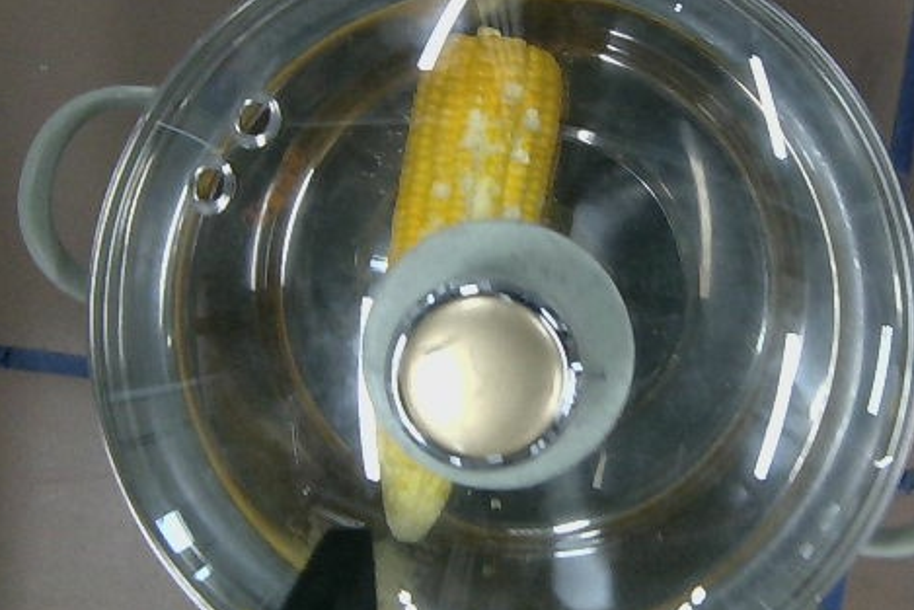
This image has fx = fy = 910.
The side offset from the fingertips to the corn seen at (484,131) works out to 4.4 centimetres left.
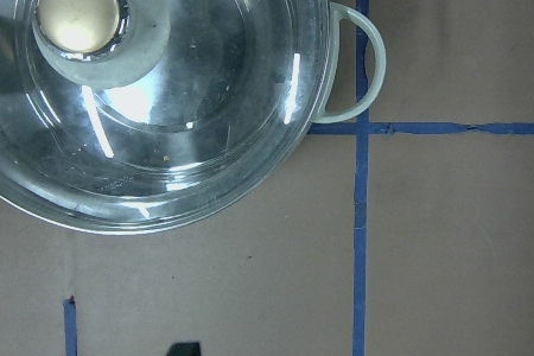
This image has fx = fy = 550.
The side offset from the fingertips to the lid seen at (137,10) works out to 10.4 centimetres left.
